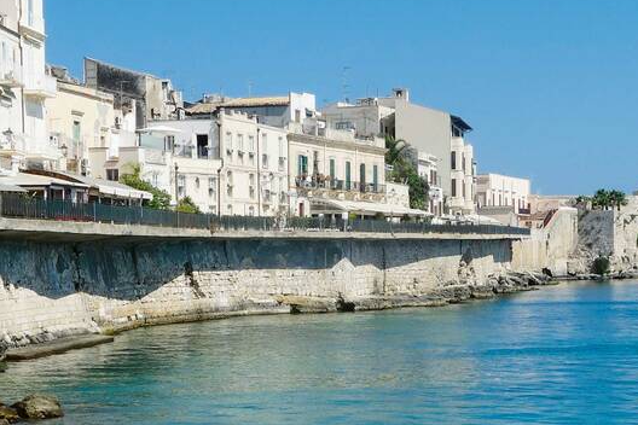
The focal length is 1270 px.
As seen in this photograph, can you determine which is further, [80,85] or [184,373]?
[80,85]

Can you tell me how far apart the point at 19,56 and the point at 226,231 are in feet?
40.9

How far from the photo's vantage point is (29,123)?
5403cm

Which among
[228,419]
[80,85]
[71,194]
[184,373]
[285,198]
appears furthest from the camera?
[285,198]

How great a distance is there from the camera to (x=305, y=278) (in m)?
67.8

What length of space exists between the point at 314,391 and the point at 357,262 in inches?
1451

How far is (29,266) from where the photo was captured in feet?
146

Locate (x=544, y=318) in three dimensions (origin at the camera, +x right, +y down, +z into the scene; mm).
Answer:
(12440, 5826, 69916)

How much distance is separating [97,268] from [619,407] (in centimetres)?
2368

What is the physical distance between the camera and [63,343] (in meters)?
44.3

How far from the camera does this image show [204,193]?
71246 millimetres

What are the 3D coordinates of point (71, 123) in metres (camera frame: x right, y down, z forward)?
(-11.76, -4.25, 60.94)

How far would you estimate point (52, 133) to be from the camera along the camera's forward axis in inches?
2283

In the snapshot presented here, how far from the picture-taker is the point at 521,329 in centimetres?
6219

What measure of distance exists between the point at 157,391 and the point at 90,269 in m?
16.4

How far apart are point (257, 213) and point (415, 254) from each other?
36.0ft

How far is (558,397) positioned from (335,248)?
110 feet

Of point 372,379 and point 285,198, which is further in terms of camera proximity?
point 285,198

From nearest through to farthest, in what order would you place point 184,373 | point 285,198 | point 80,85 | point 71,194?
point 184,373 < point 71,194 < point 80,85 < point 285,198

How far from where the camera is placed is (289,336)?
52.4 m

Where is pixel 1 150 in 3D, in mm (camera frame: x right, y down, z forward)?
(-12372, -2451, 50125)

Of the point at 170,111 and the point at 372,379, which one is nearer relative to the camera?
the point at 372,379

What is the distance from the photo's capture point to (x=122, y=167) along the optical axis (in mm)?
64048
